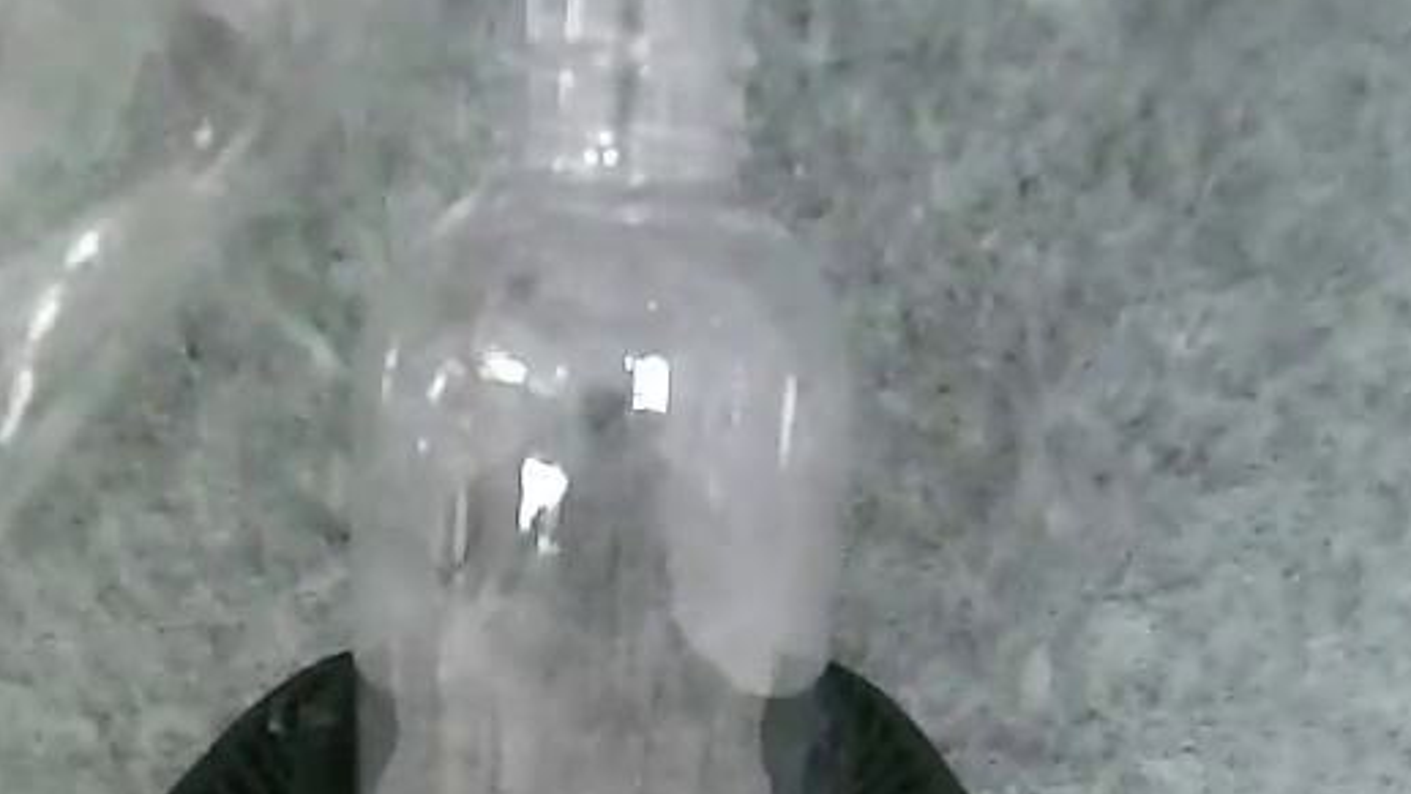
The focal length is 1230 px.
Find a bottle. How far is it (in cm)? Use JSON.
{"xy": [596, 530], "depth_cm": 12.1}
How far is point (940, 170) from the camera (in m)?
0.120
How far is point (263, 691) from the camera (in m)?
0.131
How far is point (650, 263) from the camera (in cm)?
11.3
